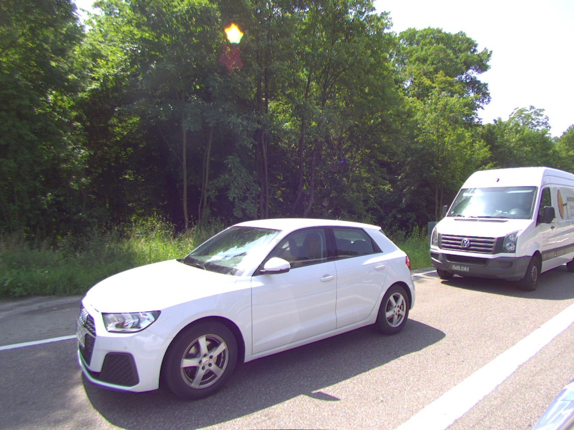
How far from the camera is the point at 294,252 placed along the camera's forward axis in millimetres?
4027

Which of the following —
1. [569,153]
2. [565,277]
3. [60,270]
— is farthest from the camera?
[569,153]

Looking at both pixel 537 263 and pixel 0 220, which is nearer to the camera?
pixel 537 263

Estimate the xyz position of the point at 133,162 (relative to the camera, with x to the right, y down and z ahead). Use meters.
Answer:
(-6.38, -2.10, 14.83)

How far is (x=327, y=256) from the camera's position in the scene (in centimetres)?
512

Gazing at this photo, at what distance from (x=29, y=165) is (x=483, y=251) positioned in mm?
13498

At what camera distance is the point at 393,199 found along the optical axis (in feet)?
92.5

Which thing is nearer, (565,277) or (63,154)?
(565,277)

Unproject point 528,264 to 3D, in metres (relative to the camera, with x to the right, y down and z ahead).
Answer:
(4.62, 0.91, 6.76)

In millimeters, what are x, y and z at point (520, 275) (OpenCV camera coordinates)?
(4448, 1113, 6753)

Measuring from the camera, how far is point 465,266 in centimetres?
720

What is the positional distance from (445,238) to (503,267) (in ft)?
4.03

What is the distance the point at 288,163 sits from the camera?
2327 centimetres

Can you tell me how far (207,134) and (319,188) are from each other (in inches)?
320

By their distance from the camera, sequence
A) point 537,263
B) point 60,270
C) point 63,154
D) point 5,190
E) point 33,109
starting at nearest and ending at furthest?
point 537,263, point 60,270, point 33,109, point 5,190, point 63,154

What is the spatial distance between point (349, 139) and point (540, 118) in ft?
179

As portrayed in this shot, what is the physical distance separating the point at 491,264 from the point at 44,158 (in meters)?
11.8

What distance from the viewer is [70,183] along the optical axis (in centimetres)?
1163

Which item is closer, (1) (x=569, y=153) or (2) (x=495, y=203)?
(2) (x=495, y=203)

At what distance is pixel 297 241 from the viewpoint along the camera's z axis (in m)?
4.06

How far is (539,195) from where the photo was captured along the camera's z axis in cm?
724

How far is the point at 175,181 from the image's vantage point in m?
20.4

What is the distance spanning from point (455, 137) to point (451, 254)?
2227 cm
